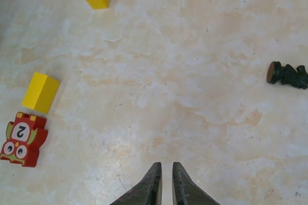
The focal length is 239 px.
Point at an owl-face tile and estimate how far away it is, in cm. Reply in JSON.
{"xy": [22, 139], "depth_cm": 31.7}
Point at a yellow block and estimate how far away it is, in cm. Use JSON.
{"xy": [40, 92], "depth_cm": 31.9}
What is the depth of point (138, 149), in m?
0.290
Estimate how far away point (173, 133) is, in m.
0.282
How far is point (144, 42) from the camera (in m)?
0.318
